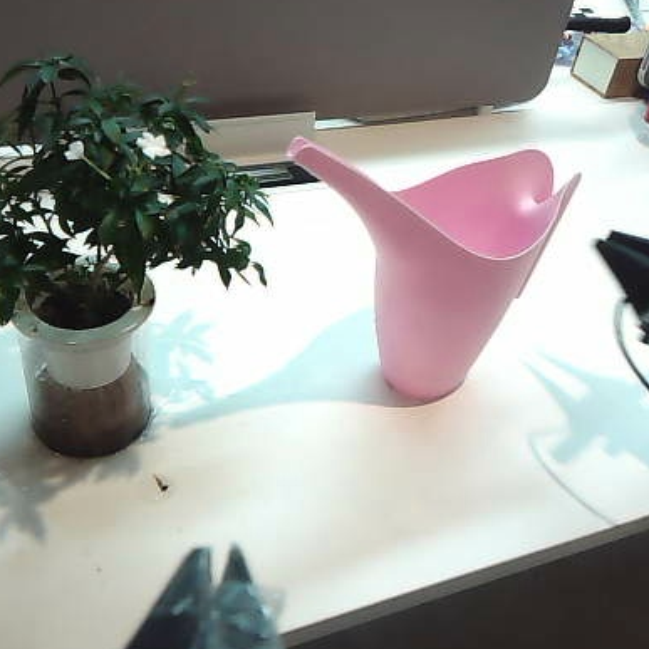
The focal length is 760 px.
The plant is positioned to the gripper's left.
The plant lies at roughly 47.9 cm from the camera.
